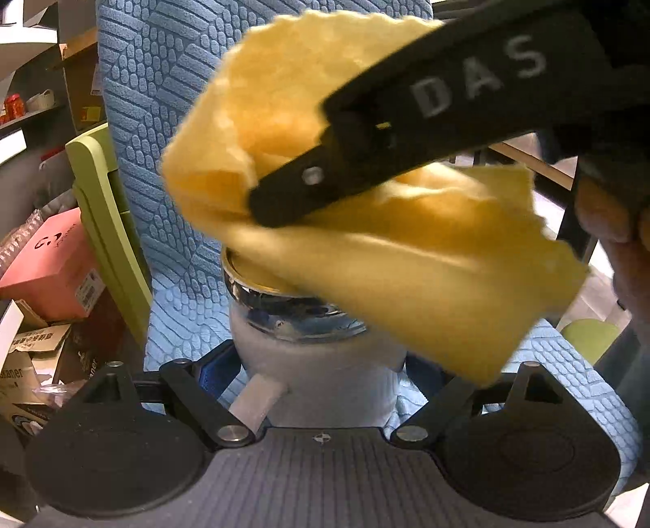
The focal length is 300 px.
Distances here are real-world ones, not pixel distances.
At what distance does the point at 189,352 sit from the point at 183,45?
26.2 cm

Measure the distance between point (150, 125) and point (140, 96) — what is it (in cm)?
3.1

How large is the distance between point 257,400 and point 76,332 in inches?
23.34

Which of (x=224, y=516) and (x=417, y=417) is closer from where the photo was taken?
(x=224, y=516)

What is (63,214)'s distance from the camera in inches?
23.31

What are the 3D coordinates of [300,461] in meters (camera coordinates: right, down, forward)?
(-0.004, 0.039, 0.054)

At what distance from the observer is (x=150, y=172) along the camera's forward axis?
0.233m

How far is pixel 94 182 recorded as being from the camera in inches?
12.18

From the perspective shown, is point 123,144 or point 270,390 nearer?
point 270,390

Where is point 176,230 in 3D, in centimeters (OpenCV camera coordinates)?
(-13.8, -3.9, 26.2)

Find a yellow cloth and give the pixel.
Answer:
(366, 252)

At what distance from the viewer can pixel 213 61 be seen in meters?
0.203

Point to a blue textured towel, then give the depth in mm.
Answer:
(163, 122), 217 mm

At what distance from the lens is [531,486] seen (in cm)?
3.6

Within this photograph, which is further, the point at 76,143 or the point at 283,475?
the point at 76,143

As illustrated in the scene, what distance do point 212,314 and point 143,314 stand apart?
0.281m

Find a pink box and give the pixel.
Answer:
(53,264)

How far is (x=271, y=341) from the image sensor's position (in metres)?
0.093

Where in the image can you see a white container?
(321, 366)

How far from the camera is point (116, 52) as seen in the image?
0.165m

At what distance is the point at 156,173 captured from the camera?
236 millimetres
